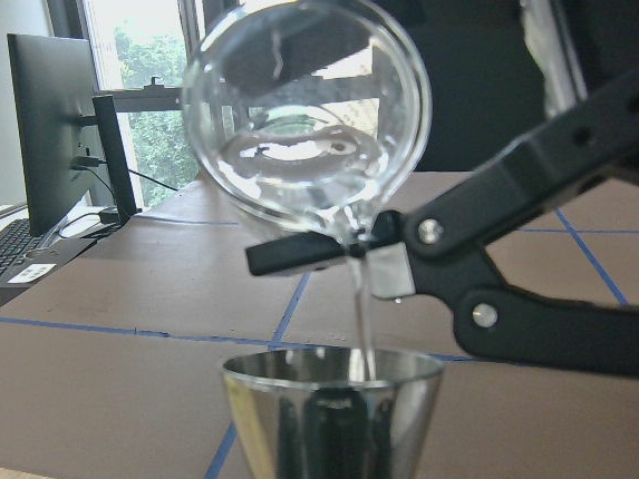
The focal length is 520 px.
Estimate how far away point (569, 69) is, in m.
0.136
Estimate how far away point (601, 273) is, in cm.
70.3
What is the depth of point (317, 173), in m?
0.192
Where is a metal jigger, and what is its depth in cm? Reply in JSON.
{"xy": [333, 446], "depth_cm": 18.0}
